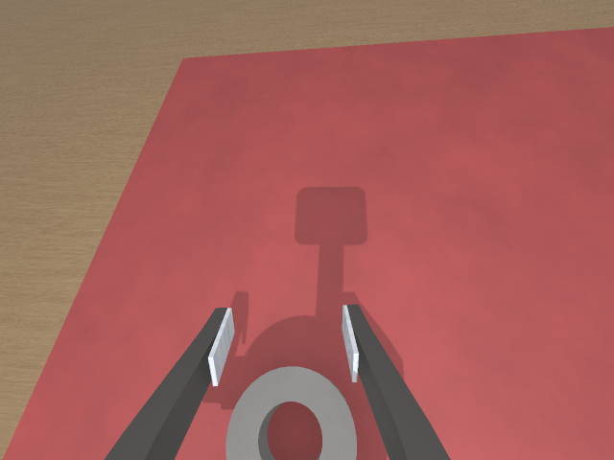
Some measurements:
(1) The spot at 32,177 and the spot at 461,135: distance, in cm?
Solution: Approximately 206.5 cm.
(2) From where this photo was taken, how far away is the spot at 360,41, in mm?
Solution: About 1772 mm.
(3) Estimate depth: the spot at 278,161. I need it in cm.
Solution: Roughly 25.1 cm.
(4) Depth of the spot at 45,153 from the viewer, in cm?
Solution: It's 161.0 cm away.
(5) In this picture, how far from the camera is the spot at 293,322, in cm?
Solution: 18.5 cm, roughly.
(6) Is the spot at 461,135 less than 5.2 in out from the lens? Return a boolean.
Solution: false
